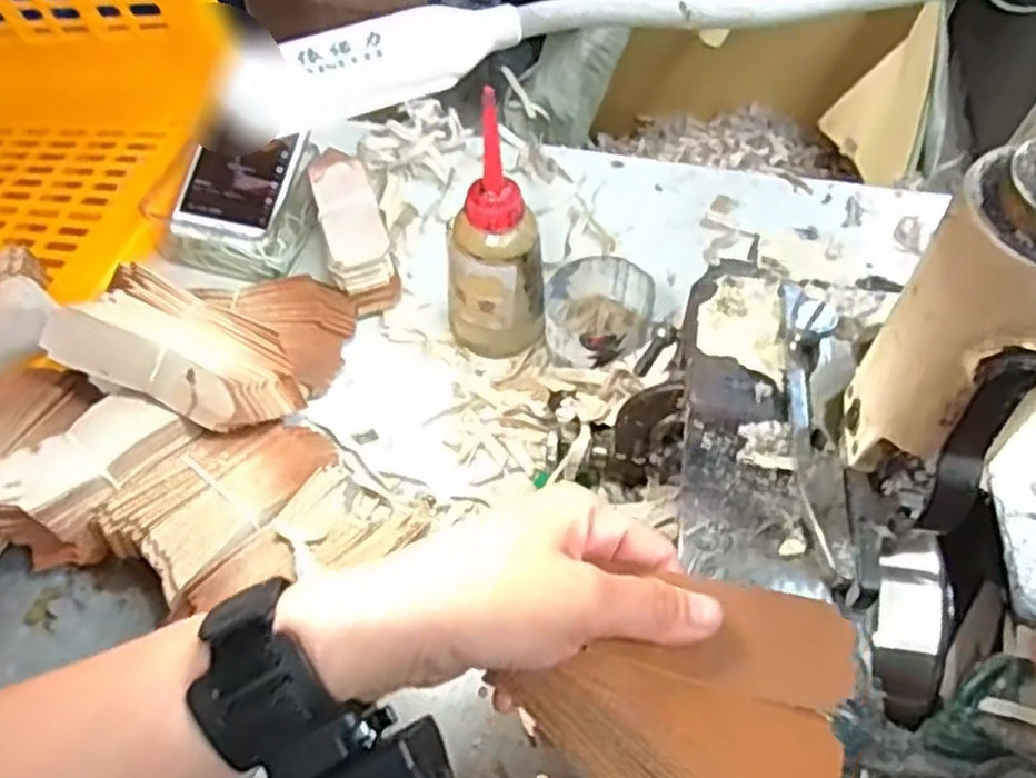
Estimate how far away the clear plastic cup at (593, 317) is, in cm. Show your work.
Edge pixels: (599, 255), (599, 365)
Physical span: about 7.2 cm
Apparent span = 365 - 255 = 110 px
Focal length: about 830 px
Distance from the camera = focal length * physical span / apparent span = 830 * 7.2 / 110 = 54.3 cm
